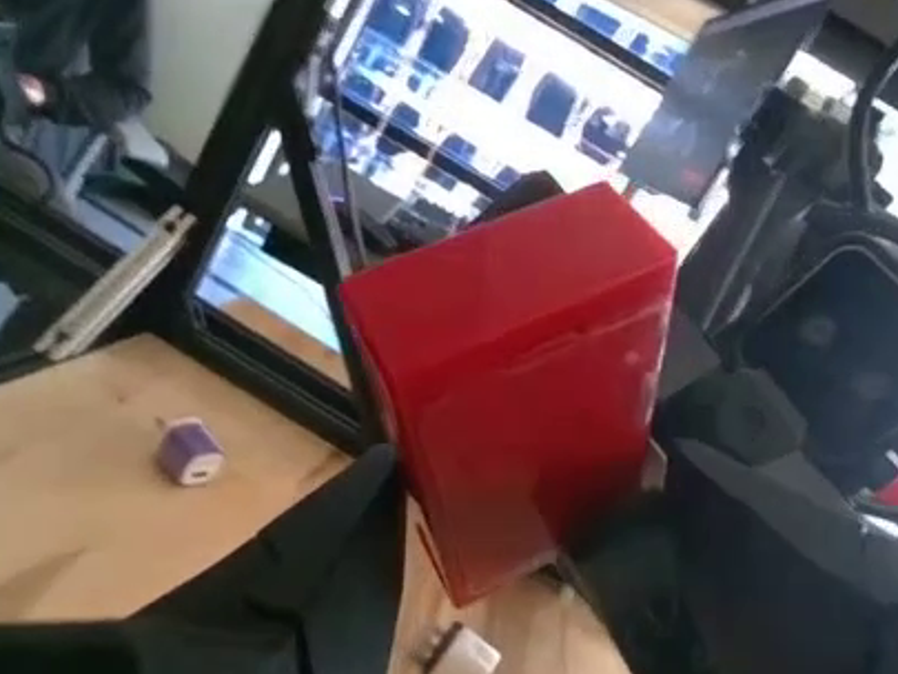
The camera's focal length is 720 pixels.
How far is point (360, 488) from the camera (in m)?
0.09
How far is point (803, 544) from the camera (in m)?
0.07
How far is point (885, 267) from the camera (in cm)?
16.7
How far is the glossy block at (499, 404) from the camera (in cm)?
8.5
